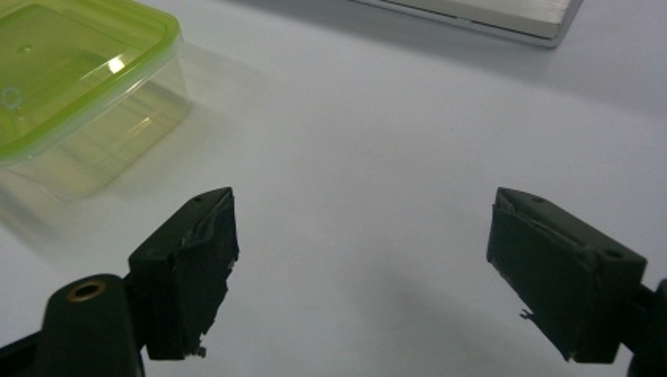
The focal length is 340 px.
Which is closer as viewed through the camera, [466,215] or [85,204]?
[466,215]

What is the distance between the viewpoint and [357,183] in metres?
0.166

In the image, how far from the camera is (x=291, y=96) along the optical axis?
20.5 cm

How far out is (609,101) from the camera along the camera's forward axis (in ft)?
0.589

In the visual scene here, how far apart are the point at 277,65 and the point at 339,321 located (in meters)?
0.166

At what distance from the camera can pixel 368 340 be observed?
12.7cm

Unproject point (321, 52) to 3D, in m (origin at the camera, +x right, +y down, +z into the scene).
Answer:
(-0.007, -0.091, 0.227)

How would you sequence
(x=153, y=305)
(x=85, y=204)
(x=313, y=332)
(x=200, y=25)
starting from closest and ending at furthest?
(x=153, y=305) < (x=313, y=332) < (x=85, y=204) < (x=200, y=25)

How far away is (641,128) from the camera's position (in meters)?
0.168

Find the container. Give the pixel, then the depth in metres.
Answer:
[74,102], 0.143 metres

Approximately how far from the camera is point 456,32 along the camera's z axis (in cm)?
22.4

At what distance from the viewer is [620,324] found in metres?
0.065

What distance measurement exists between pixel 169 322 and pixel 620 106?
0.738 feet

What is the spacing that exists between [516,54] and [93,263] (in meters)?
0.255

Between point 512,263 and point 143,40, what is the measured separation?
0.196m

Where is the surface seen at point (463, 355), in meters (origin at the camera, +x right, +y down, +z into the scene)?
(0.047, 0.059, 0.121)

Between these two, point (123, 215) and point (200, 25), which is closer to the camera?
point (123, 215)

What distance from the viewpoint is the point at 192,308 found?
0.229ft
